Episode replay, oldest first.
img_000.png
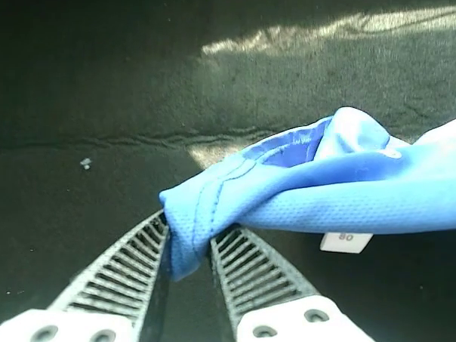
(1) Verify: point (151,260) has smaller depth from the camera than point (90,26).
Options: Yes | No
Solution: Yes
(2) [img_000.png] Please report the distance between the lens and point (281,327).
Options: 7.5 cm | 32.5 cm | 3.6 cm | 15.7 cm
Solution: 7.5 cm
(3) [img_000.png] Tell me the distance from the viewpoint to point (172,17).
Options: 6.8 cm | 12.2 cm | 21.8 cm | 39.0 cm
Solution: 39.0 cm
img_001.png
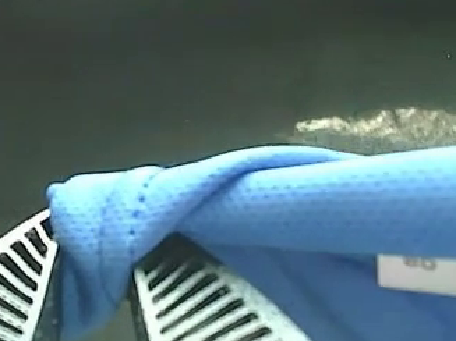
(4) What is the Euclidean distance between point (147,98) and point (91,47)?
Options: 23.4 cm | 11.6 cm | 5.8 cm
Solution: 11.6 cm
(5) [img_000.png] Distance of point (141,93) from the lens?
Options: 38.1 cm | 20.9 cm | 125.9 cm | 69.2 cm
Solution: 38.1 cm
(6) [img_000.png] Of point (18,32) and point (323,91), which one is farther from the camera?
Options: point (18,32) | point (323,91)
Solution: point (18,32)
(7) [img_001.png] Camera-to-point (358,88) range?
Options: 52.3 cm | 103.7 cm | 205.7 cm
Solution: 52.3 cm
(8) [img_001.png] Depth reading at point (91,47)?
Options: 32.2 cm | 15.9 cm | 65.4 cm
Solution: 65.4 cm
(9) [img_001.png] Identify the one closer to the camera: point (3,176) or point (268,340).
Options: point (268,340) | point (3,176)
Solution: point (268,340)
